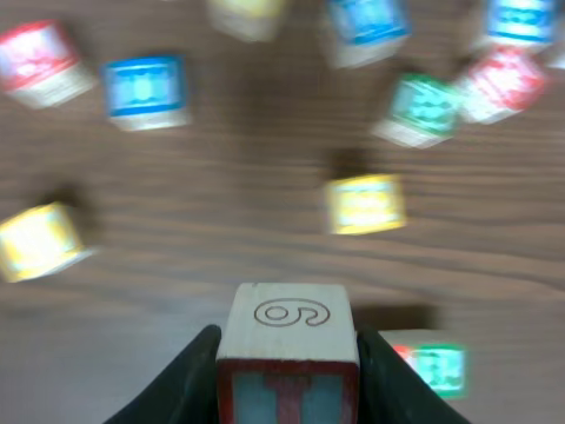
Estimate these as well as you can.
For this image, determine the depth of point (92, 217). [inches]
=> 8.9 inches
For this image, determine the depth of point (60, 34). [inches]
=> 9.0 inches
For this image, determine the depth of point (516, 189). [inches]
=> 10.0 inches
